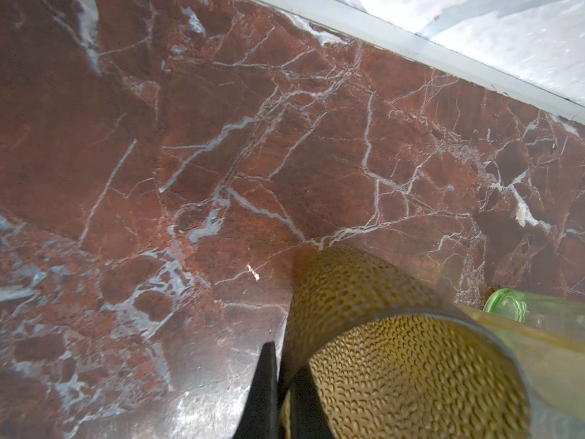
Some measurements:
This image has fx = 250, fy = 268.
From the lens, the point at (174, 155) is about 14.1cm away.
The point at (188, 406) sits 15.3cm from the camera.
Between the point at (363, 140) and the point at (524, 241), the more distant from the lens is the point at (524, 241).
